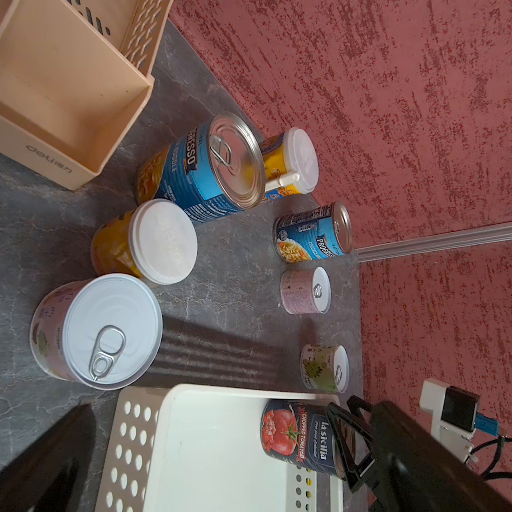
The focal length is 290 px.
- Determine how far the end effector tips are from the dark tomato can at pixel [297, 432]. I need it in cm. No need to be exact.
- 34 centimetres
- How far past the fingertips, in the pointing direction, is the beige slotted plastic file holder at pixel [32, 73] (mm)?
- 194 millimetres
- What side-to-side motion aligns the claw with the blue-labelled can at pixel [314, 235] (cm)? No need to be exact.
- right by 13 centimetres
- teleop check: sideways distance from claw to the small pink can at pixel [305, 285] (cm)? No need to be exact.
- right by 12 centimetres
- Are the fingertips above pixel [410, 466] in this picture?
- yes
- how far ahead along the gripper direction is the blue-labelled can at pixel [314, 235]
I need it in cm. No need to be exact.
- 37 centimetres
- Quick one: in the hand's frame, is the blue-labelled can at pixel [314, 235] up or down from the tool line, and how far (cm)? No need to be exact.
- down by 10 centimetres
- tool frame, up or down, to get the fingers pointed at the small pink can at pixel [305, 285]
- down
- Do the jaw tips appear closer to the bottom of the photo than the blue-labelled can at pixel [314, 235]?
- yes
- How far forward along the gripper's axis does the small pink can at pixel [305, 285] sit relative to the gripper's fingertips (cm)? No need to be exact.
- 35 centimetres
